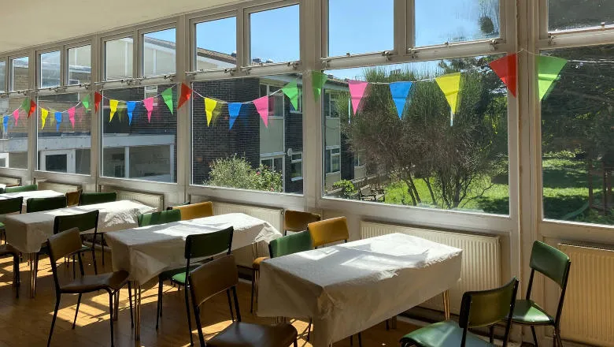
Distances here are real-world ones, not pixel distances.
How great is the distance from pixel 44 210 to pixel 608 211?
17.6ft

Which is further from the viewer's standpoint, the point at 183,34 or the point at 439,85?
the point at 183,34

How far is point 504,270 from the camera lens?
11.6ft

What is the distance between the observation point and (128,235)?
12.0ft

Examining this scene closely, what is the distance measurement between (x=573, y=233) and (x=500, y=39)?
1569 millimetres

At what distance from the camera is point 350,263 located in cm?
284

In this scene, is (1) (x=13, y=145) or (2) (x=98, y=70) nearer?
(2) (x=98, y=70)

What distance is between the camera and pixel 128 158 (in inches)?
255

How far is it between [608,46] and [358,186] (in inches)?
89.4

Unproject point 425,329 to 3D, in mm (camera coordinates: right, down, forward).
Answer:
(665, 872, 2525)

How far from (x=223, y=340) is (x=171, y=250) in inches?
51.8

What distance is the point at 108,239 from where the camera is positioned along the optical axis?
3594mm

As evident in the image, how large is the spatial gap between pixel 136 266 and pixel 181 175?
7.91 feet

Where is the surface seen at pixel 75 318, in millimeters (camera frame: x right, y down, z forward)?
(-1913, 1196, 3727)

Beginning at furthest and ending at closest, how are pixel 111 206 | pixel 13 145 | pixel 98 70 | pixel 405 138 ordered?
pixel 13 145
pixel 98 70
pixel 111 206
pixel 405 138

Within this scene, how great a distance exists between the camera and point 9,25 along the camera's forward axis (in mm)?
6223

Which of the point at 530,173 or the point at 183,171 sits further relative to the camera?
the point at 183,171

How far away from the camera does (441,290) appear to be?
3.05 m

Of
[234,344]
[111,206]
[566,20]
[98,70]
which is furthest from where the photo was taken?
[98,70]

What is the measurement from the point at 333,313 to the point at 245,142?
3193mm

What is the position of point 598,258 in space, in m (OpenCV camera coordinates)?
(2.01, 0.58, 3.10)

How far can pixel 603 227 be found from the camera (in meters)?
3.16

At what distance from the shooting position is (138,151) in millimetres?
6359
